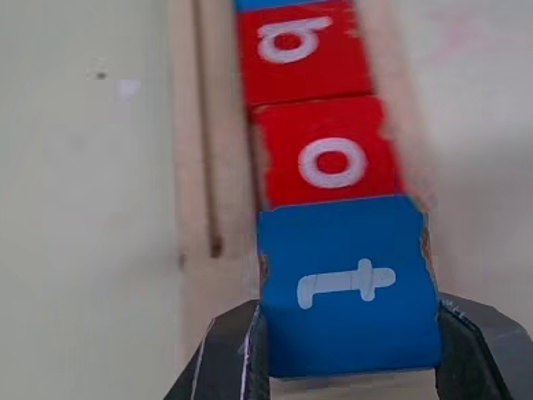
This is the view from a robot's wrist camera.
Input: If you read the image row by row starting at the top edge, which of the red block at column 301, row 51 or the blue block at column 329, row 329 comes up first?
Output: the red block
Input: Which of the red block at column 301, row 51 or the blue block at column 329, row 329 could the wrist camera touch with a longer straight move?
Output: the red block
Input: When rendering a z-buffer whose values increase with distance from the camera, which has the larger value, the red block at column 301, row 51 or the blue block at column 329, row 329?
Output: the red block
